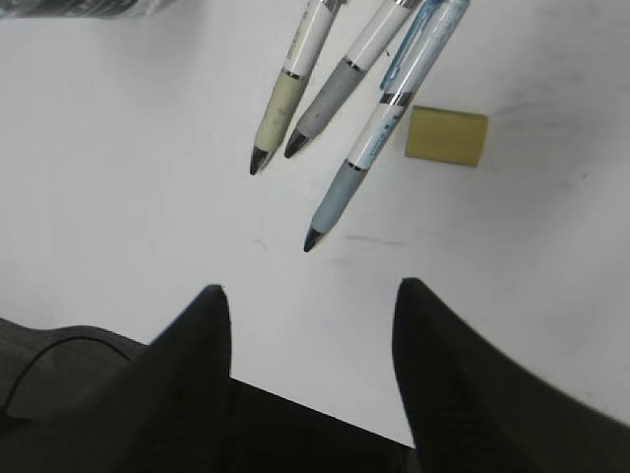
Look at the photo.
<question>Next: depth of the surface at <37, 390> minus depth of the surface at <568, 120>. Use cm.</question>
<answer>15.3</answer>
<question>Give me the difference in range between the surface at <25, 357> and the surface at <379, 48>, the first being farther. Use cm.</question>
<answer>13.4</answer>
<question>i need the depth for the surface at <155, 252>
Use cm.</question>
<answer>27.8</answer>
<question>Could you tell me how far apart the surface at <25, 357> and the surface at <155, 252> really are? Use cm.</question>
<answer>15.1</answer>
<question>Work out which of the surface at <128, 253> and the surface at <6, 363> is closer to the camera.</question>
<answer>surface at <128, 253></answer>
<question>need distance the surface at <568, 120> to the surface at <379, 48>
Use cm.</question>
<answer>8.4</answer>
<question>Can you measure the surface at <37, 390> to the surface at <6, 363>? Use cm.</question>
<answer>3.0</answer>
